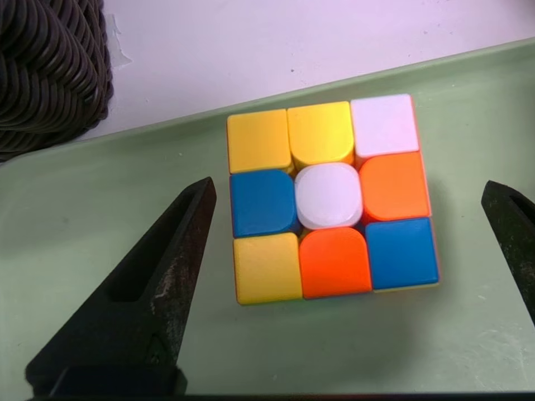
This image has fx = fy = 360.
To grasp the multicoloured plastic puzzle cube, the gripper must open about 5.5 cm.
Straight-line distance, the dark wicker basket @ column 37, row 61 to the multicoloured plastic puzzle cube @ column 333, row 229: 11.5 cm.
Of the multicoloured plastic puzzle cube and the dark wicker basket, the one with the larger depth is the dark wicker basket.
